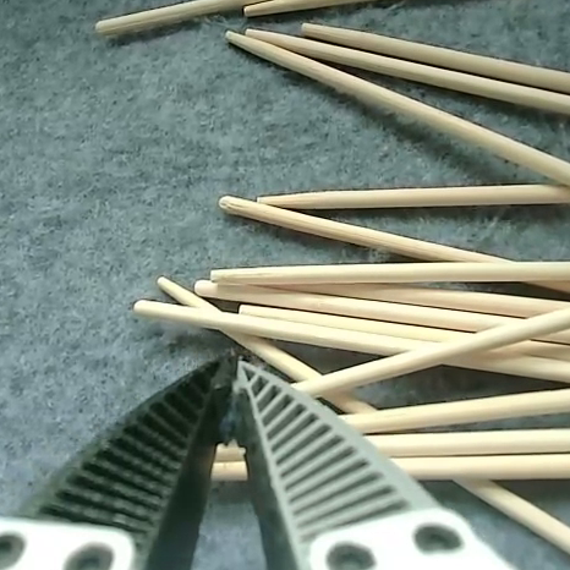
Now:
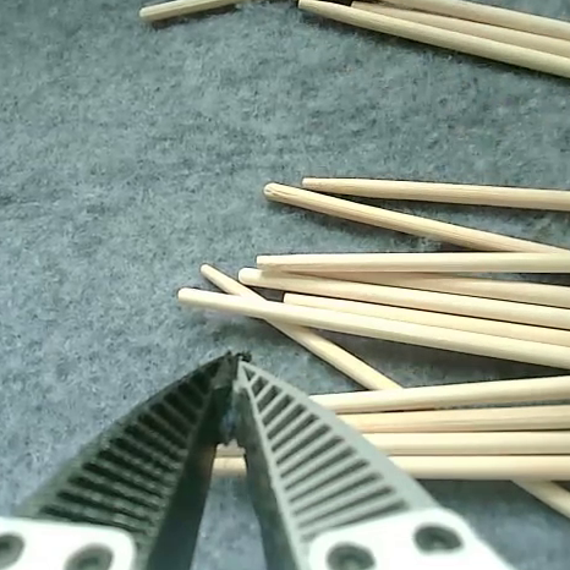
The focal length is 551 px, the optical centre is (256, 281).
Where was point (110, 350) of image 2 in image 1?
[66, 364]
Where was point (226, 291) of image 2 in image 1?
[183, 303]
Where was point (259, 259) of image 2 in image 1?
[215, 272]
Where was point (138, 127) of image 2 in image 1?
[95, 140]
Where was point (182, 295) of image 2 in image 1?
[140, 307]
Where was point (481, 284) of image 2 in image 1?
[428, 294]
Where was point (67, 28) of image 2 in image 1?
[25, 40]
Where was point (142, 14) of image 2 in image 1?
[98, 27]
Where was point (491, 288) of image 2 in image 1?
[438, 297]
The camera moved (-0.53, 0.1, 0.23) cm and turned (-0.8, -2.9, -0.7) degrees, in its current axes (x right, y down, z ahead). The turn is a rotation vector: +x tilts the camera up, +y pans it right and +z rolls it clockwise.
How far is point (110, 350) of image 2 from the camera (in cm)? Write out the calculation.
In image 1: (66, 364)
Lens distortion: small
Corrected for the turn = (66, 364) rotated by (0.8, 2.9, 0.7) degrees = (96, 353)
Parallax in x = 96 − 110 = -14 px
Pixels from centre = 96 − 256 = -160 px
Depth = (focal length × move right − pixels from centre × move ahead) / parallax = (551 × (-0.53) − (-160) × 0.23) / (-14) = (-292.03 − (-36.8)) / (-14) = -255.23 / (-14) = 18.2 cm
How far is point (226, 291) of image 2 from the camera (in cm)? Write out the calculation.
In image 1: (183, 303)
Lens distortion: small
Corrected for the turn = (183, 303) rotated by (0.8, 2.9, 0.7) degrees = (211, 294)
Parallax in x = 211 − 226 = -15 px
Pixels from centre = 211 − 256 = -45 px
Depth = (focal length × move right − pixels from centre × move ahead) / parallax = (551 × (-0.53) − (-45) × 0.23) / (-15) = (-292.03 − (-10.35)) / (-15) = -281.68 / (-15) = 18.8 cm
